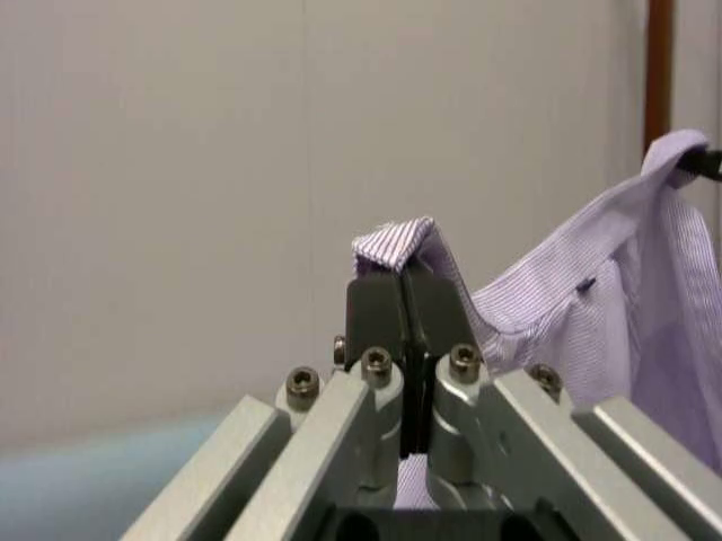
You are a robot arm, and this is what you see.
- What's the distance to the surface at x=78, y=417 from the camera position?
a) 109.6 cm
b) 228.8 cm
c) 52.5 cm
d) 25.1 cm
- c
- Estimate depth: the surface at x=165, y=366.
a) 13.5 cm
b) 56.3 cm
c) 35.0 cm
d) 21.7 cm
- b
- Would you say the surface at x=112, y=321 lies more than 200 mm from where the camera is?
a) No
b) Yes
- b
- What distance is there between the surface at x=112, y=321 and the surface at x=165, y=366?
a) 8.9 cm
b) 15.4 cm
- a
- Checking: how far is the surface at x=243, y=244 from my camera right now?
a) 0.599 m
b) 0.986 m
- a
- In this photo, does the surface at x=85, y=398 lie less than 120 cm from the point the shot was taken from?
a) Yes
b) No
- a
